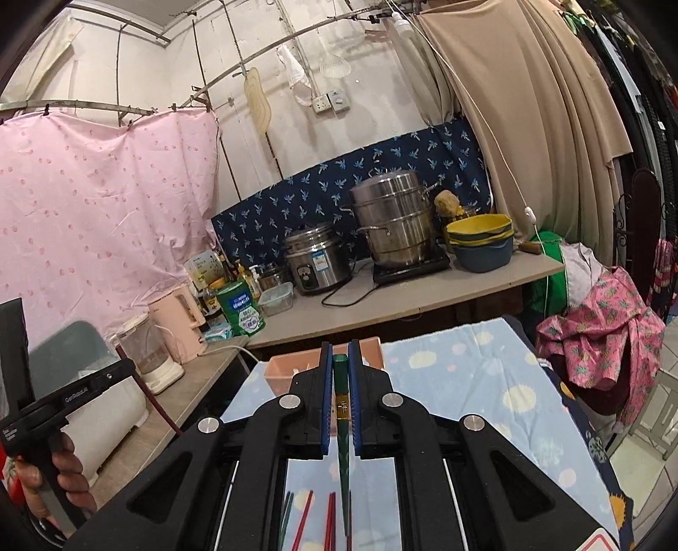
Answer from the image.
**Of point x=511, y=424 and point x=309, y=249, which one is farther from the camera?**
point x=309, y=249

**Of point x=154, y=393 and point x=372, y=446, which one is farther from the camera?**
point x=154, y=393

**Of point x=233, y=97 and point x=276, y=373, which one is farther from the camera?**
point x=233, y=97

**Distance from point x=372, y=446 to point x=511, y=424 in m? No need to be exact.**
0.37

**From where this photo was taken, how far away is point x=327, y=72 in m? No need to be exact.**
0.89

